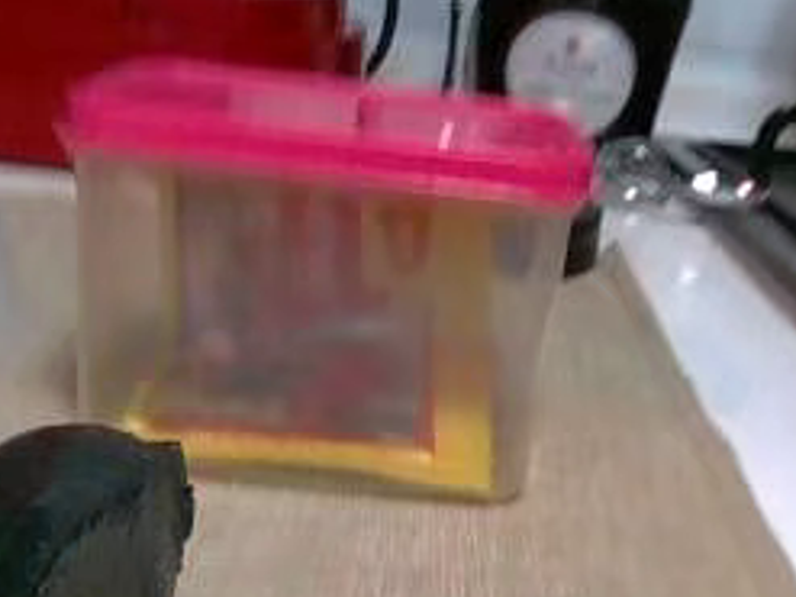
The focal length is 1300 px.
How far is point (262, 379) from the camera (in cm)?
24.4
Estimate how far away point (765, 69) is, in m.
0.670
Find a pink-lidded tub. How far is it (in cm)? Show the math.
Pixel: (330, 279)
Edges: (77, 250), (547, 305)
Size in the image = sqrt((547 - 77)^2 + (305 - 250)^2) = 473 px
True size ≈ 8.8 cm
Depth = focal length * true size / size in the image = 1300 * 8.8 / 473 = 24.2 cm
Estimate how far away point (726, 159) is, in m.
0.537
